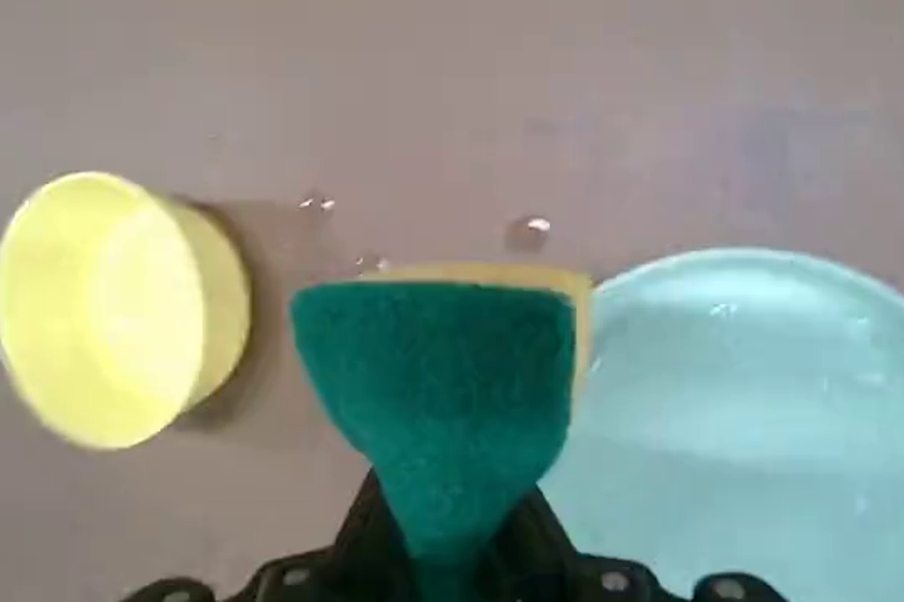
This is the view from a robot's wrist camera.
Would shoving the small yellow dish located at (122,306) leftward bring it closer to the middle of the picture?
=> No.
Which vertical rule-of-thirds line is the small yellow dish located at (122,306) farther from: right or left?
=> Right.
